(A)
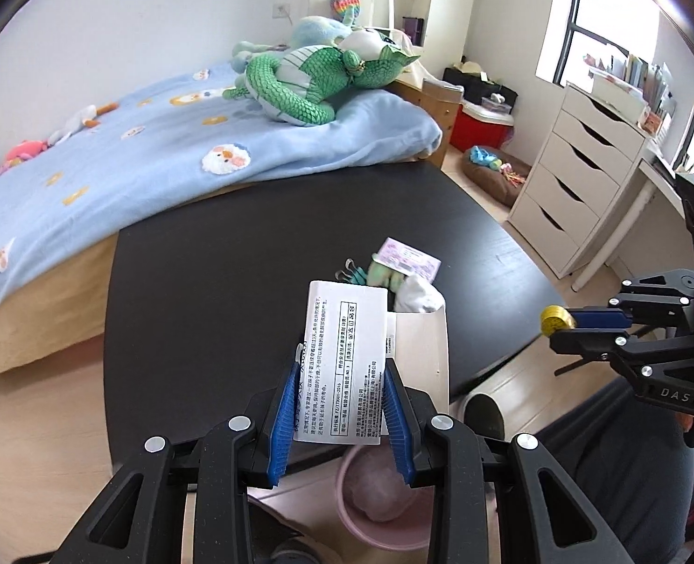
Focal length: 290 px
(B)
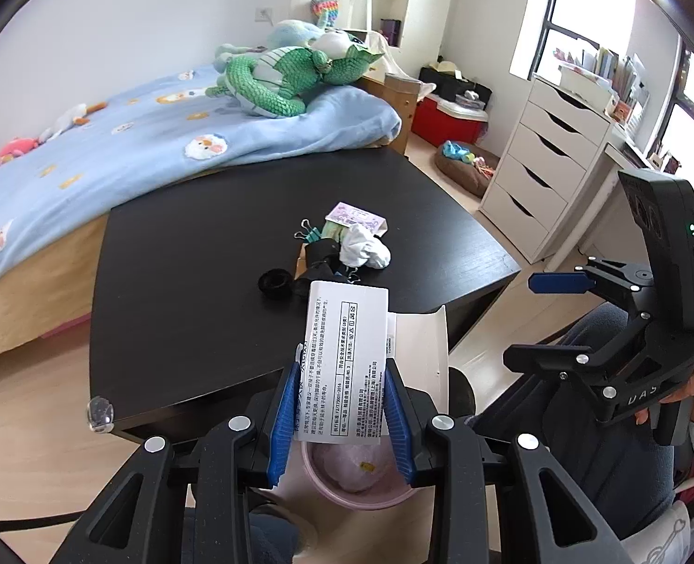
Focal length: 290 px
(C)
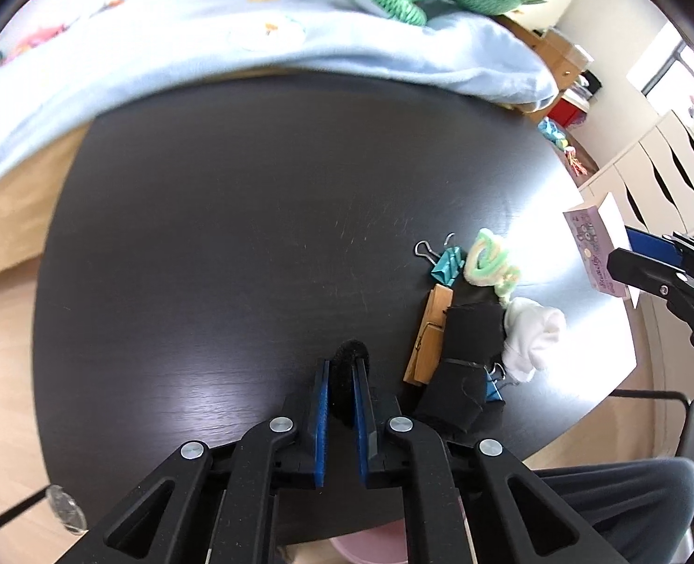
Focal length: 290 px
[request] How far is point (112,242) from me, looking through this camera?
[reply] That's 14.7 centimetres.
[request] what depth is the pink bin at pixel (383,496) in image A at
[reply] About 43.9 centimetres.
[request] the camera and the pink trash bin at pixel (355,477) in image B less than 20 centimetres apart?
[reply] No
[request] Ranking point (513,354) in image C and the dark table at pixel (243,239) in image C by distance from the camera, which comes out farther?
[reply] It's the dark table at pixel (243,239) in image C.
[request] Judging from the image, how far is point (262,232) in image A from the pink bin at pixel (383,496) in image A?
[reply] It comes to 51.8 centimetres.
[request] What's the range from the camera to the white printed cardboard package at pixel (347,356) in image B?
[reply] Roughly 10.9 centimetres.
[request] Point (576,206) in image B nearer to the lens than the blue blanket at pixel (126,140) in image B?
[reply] No
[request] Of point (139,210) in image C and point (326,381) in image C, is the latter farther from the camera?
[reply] No
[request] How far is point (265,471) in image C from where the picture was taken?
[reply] 5.7 centimetres, roughly.
